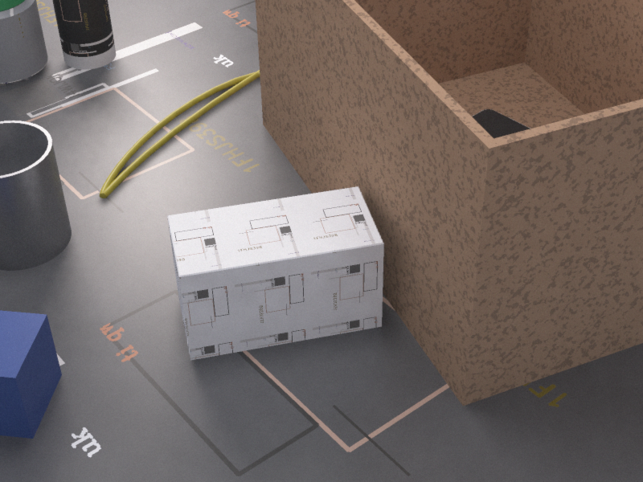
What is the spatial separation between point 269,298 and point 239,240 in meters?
0.047

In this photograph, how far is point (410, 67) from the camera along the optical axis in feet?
2.216

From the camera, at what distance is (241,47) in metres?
1.148

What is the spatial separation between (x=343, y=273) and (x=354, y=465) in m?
0.140

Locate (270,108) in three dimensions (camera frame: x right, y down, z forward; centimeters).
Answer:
(-4.8, -12.5, 99.1)

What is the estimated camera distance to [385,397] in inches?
29.54

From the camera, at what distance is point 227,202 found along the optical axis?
933 millimetres

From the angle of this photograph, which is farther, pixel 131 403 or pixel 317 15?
pixel 317 15

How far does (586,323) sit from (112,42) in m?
0.622

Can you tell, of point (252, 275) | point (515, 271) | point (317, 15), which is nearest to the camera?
point (515, 271)

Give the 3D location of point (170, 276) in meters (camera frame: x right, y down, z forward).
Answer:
(-0.123, 0.029, 0.856)

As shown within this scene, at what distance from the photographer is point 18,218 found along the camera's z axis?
834 millimetres

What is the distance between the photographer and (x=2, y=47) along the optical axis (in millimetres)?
1062

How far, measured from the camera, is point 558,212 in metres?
0.661

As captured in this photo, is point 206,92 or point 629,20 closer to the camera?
point 629,20

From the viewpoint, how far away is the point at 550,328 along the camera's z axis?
28.75 inches

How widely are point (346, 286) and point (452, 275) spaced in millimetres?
99

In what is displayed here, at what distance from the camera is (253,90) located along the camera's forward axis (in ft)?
3.540

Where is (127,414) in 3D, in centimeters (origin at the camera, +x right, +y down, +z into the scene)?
(-13.7, 12.3, 74.2)

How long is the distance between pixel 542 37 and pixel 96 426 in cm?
60.6

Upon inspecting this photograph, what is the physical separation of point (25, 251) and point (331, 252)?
271 millimetres

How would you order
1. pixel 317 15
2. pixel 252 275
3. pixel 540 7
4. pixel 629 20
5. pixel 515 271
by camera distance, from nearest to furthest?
pixel 515 271 < pixel 252 275 < pixel 317 15 < pixel 629 20 < pixel 540 7
